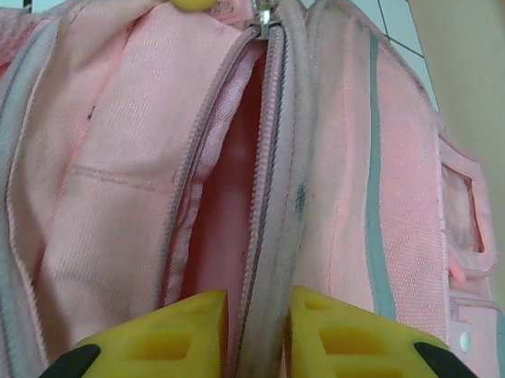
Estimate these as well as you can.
<question>How should I move, left or right, to get my gripper in line with the grey strip located at column 384, row 301?
(a) right (b) left</question>
<answer>a</answer>
<question>Starting from the current fingertip position, how should the arm move in the gripper frame to reach the bag located at column 155, row 154?
(a) right: 29 millimeters; up: 30 millimeters; forward: 30 millimeters (b) right: 29 millimeters; down: 30 millimeters; forward: 30 millimeters (c) left: 29 millimeters; down: 30 millimeters; forward: 30 millimeters (d) left: 29 millimeters; up: 30 millimeters; forward: 30 millimeters</question>
<answer>d</answer>
<question>Is the grey strip located at column 384, row 301 beyond where the jaws end up after a 20 millimeters advance along their pointing direction?
(a) Yes (b) No</question>
<answer>a</answer>
